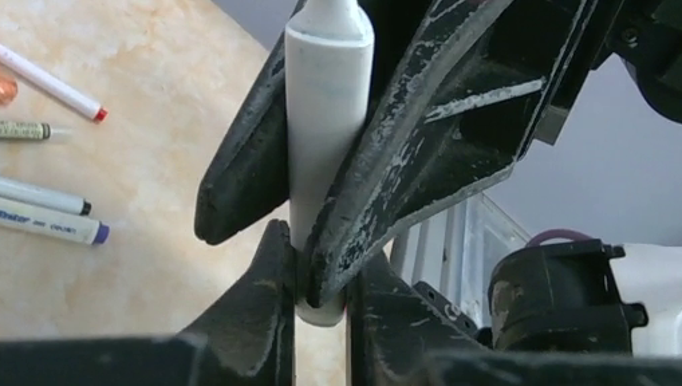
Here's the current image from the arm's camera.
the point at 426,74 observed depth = 98 mm
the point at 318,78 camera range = 95 mm
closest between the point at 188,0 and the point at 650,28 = The point at 650,28
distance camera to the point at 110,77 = 376 mm
